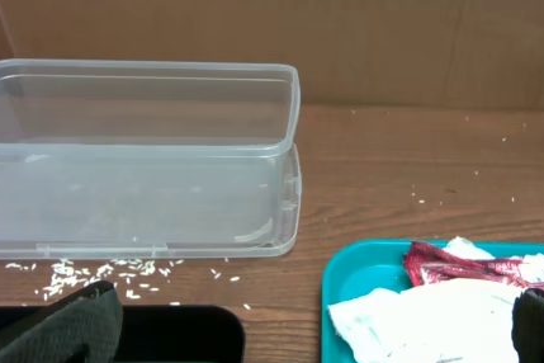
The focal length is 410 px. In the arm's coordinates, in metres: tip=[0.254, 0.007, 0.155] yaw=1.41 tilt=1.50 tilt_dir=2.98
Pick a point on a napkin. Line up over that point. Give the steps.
Napkin: at (433, 323)
Going straight down, the gripper lands: below the image
Gap right in the image ~ 0.077 m
Gap up in the image ~ 0.106 m
Image right, in the arm's axes = (cos(yaw), sin(yaw)) = (cos(1.41), sin(1.41)) = (0.160, 0.987)
Image up, in the arm's axes = (-sin(yaw), cos(yaw)) = (-0.987, 0.160)
Move = gap right * image right + gap up * image up = 0.077 * (0.160, 0.987) + 0.106 * (-0.987, 0.160) = (-0.092, 0.093) m
Target = tip + move = (0.254, 0.007) + (-0.092, 0.093) = (0.162, 0.100) m
Length of the move = sqrt((-0.092)**2 + 0.093**2) = 0.131 m
Already lined up (within 0.02 m)? 0.131 >= 0.02, so no
